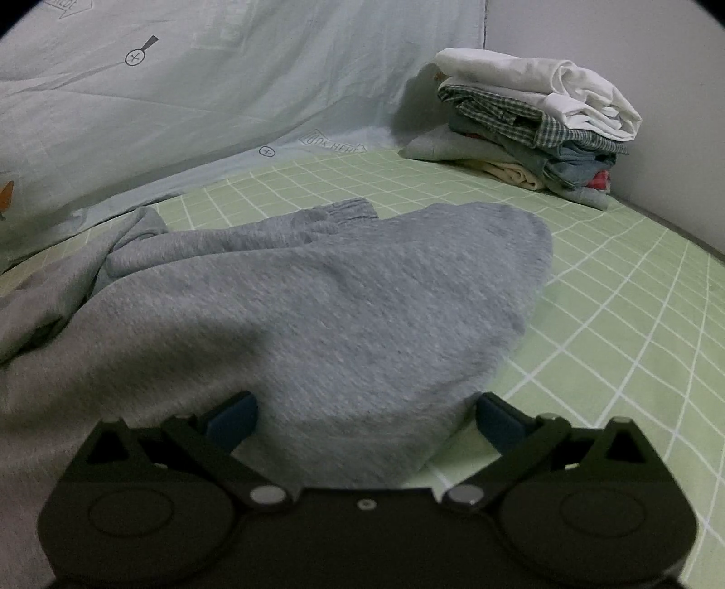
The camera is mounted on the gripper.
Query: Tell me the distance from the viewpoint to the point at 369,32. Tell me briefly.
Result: The depth of the point at 369,32 is 443 mm.
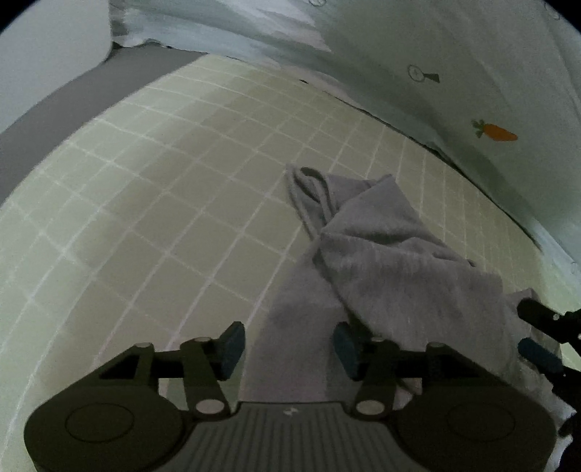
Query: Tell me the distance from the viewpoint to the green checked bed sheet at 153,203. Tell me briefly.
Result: The depth of the green checked bed sheet at 153,203 is 203 mm.
